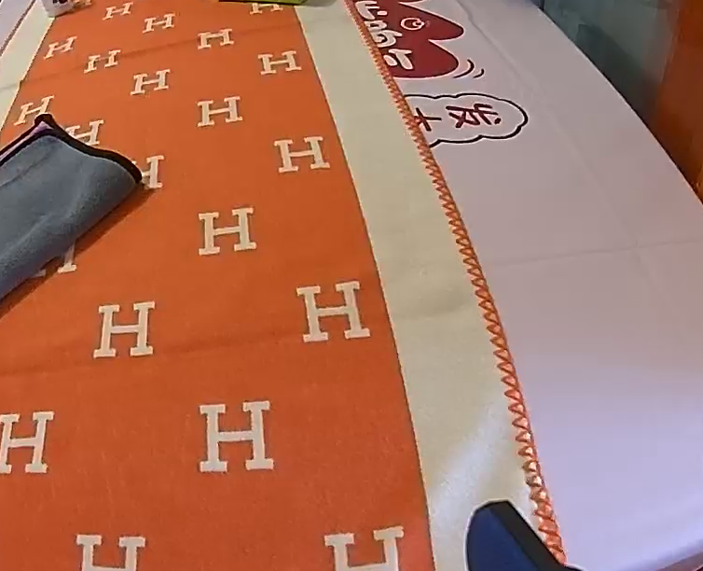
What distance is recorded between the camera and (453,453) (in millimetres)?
325

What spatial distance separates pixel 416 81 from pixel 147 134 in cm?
28.2

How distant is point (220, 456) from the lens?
0.325m

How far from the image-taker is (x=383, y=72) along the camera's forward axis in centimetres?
58.7

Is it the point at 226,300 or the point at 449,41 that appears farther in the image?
the point at 449,41

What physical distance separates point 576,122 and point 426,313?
0.973ft

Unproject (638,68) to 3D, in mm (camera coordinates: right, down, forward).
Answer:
(367, -268, 610)

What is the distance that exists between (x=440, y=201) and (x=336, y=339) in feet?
0.507

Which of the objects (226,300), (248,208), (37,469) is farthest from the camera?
(248,208)

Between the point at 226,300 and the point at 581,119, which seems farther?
the point at 581,119

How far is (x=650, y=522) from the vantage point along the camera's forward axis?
0.968ft

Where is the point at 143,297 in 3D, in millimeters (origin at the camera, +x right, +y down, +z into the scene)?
(-153, 8, 402)

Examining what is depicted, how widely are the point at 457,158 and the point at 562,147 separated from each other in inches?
4.35

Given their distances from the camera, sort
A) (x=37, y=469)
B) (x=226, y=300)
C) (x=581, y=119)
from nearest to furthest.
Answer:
(x=37, y=469), (x=226, y=300), (x=581, y=119)

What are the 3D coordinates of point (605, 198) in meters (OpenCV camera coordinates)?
(0.226, -0.079, 0.465)

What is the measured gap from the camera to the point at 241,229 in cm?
44.3

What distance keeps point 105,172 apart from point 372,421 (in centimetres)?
31.2

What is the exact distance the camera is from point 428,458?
324 mm

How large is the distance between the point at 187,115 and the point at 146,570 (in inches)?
17.18

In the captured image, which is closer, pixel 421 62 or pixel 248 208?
pixel 248 208

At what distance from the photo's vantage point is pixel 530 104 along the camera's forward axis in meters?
0.550

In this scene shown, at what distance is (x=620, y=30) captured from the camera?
0.660 m

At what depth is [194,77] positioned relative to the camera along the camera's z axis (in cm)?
59.8
